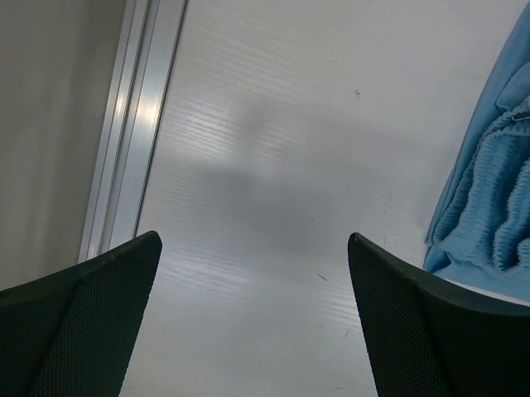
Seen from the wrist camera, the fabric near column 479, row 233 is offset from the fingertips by 19.0 cm right.
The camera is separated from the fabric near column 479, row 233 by 27.7 cm.
